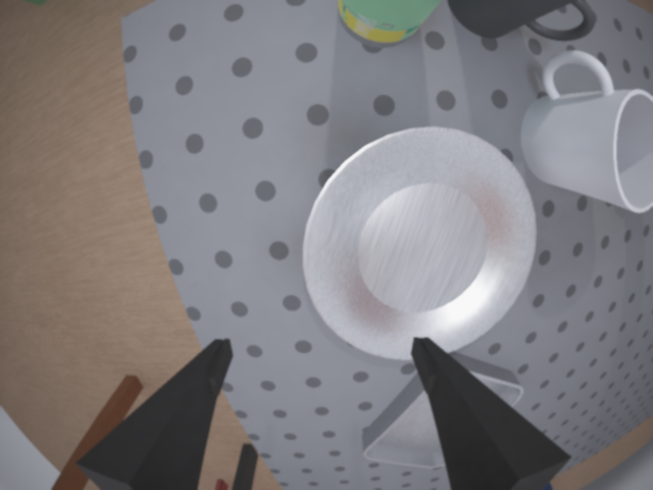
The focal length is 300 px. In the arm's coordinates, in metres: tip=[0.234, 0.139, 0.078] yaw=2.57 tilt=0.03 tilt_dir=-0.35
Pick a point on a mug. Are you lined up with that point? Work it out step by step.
Mug: pixel (587, 138)
Spot straight below the gripper: (326, 237)
Gap right in the picture ≈ 0.179 m
Gap up in the picture ≈ 0.096 m
Picture right, in the arm's axes = (cos(yaw), sin(yaw)) = (cos(2.57), sin(2.57)) = (-0.841, 0.541)
Picture up, in the arm's axes = (-sin(yaw), cos(yaw)) = (-0.541, -0.841)
Move = gap right · picture right + gap up · picture up = 0.179 · (-0.841, 0.541) + 0.096 · (-0.541, -0.841) = (-0.202, 0.016) m
Target = tip + move = (0.234, 0.139) + (-0.202, 0.016) = (0.032, 0.155) m
Distance to move = √((-0.202)² + 0.016²) = 0.203 m
Lined up (within 0.02 m)? 0.203 ≥ 0.02, so no
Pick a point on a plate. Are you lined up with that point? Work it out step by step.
Plate: pixel (419, 242)
Spot straight below the gripper: (326, 237)
Gap right in the picture ≈ 0.082 m
Gap up in the picture ≈ -0.008 m
Picture right, in the arm's axes = (cos(yaw), sin(yaw)) = (cos(2.57), sin(2.57)) = (-0.841, 0.541)
Picture up, in the arm's axes = (-sin(yaw), cos(yaw)) = (-0.541, -0.841)
Move = gap right · picture right + gap up · picture up = 0.082 · (-0.841, 0.541) + (-0.008) · (-0.541, -0.841) = (-0.065, 0.051) m
Target = tip + move = (0.234, 0.139) + (-0.065, 0.051) = (0.169, 0.190) m
Distance to move = √((-0.065)² + 0.051²) = 0.083 m
Lined up (within 0.02 m)? 0.083 ≥ 0.02, so no
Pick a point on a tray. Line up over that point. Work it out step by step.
Tray: pixel (418, 423)
Spot straight below the gripper: (326, 237)
Gap right in the picture ≈ 0.123 m
Gap up in the picture ≈ -0.262 m
Picture right, in the arm's axes = (cos(yaw), sin(yaw)) = (cos(2.57), sin(2.57)) = (-0.841, 0.541)
Picture up, in the arm's axes = (-sin(yaw), cos(yaw)) = (-0.541, -0.841)
Move = gap right · picture right + gap up · picture up = 0.123 · (-0.841, 0.541) + (-0.262) · (-0.541, -0.841) = (0.038, 0.287) m
Target = tip + move = (0.234, 0.139) + (0.038, 0.287) = (0.272, 0.426) m
Distance to move = √(0.038² + 0.287²) = 0.290 m
Lined up already (within 0.02 m)? 0.290 ≥ 0.02, so no
